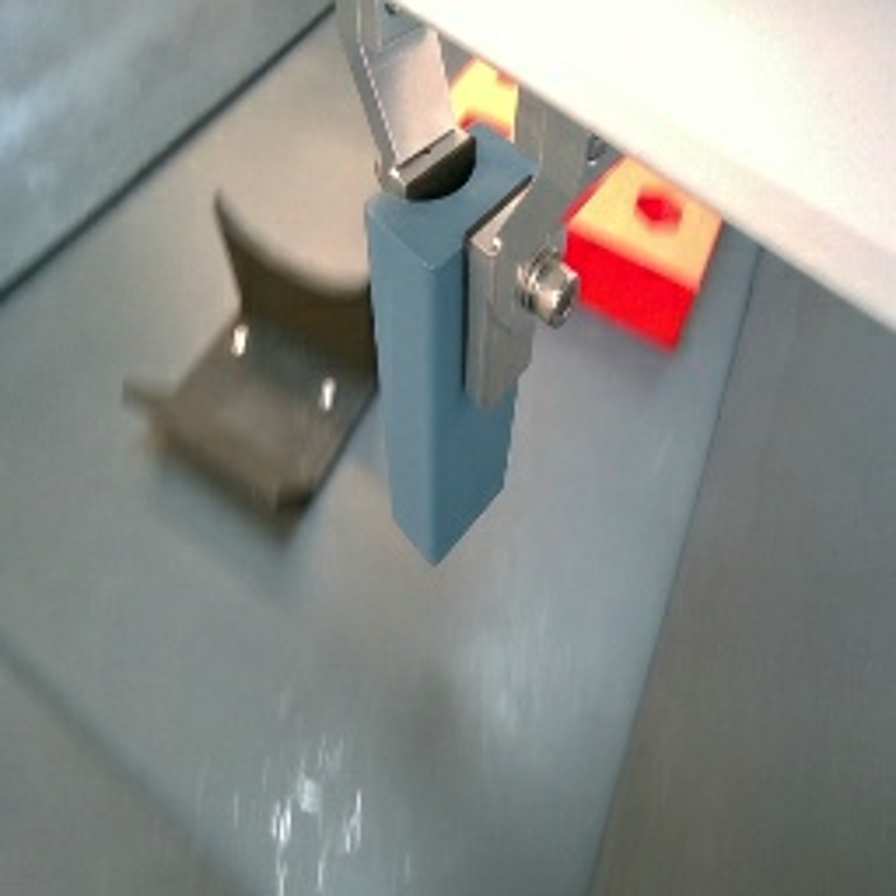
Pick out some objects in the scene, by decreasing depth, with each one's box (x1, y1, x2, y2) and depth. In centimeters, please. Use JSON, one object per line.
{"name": "red block with hole", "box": [567, 161, 721, 350], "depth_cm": 36.8}
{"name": "dark curved metal bracket", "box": [126, 196, 378, 514], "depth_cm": 36.3}

